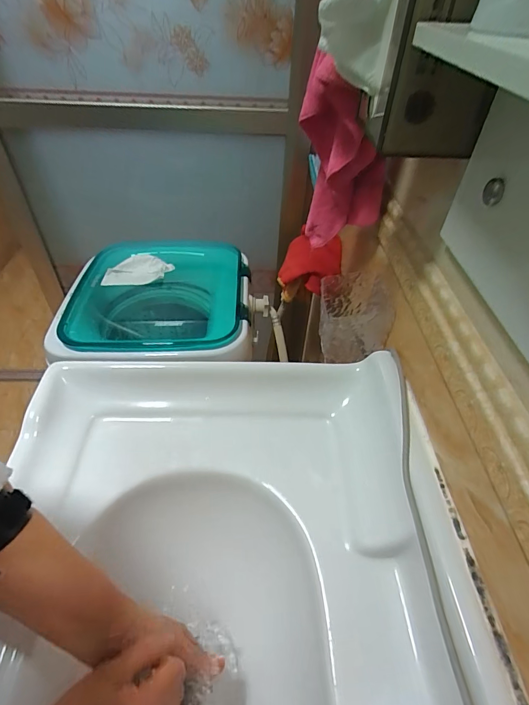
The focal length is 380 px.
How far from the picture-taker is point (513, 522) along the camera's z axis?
0.915 ft

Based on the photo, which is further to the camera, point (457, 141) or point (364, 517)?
point (364, 517)

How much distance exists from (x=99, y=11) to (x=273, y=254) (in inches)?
32.69

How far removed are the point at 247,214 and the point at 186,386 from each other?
90.1cm

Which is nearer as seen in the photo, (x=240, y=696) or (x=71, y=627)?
(x=71, y=627)

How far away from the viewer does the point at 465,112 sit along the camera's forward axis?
0.312 m

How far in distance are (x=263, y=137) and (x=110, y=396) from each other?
30.57 inches

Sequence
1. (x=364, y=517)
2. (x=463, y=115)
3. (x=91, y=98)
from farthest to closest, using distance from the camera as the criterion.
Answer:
(x=91, y=98) → (x=364, y=517) → (x=463, y=115)

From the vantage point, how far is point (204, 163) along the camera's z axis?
1056mm

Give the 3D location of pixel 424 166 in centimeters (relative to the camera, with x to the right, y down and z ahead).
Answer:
(19.8, -23.1, 46.5)

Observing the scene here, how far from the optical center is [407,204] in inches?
20.04

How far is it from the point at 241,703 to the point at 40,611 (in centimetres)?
25.8

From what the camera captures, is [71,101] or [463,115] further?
[71,101]

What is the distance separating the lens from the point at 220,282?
1003 millimetres

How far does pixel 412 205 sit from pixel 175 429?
0.439 m

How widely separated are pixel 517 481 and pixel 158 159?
1098 mm

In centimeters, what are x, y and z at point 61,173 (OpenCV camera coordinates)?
(-58.0, -51.2, 107.2)

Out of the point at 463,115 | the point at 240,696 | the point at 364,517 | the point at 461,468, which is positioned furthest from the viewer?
the point at 364,517

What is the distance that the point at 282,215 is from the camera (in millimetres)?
1255

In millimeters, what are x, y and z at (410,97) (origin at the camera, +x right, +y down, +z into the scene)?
(122, -213, 313)

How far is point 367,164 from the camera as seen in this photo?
52.2cm

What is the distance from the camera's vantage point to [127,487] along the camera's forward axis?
1.553 ft

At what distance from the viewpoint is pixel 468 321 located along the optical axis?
355mm
